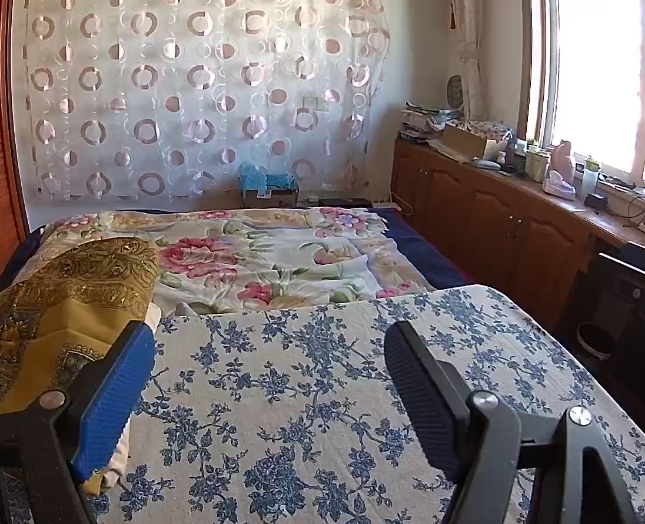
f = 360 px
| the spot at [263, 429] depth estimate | 0.9 ft |
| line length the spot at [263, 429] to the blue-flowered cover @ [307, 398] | 0.2 ft |
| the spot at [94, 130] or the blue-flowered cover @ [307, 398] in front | the blue-flowered cover @ [307, 398] |
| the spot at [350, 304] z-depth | 1.5 ft |
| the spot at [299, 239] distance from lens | 4.1 ft |
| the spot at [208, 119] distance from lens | 5.9 ft |
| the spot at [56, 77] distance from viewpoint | 4.4 ft |
